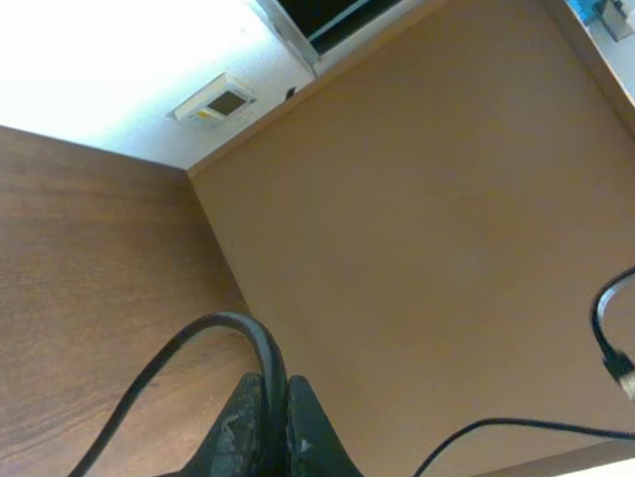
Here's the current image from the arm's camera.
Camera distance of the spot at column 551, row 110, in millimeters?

About 809 mm from the camera.

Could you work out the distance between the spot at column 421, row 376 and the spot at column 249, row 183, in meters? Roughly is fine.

Just about 0.54 m.

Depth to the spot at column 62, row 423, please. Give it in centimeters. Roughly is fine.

Approximately 47 cm.

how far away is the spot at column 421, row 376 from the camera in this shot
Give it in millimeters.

Looks like 873 mm.

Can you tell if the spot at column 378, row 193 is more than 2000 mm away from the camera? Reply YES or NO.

NO

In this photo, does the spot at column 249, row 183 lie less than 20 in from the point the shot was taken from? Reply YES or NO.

NO

